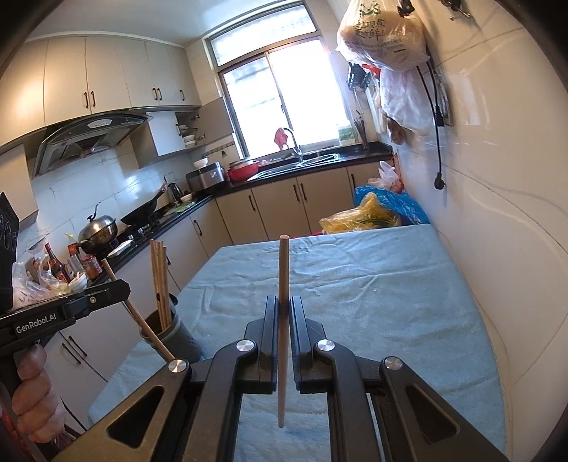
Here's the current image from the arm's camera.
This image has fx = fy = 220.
<question>How far does the camera sit from the holder located at (x=178, y=338)?</question>
<answer>12.2 inches.</answer>
<question>Would you say point (x=311, y=75) or point (x=215, y=382) is farther from the camera?</question>
<answer>Point (x=311, y=75).</answer>
<question>So how far away from us is point (x=442, y=152) in this picture?</question>
<answer>18.8 inches.</answer>
<question>Need depth of point (x=285, y=185) from the camera.</question>
<answer>61.0 inches.</answer>
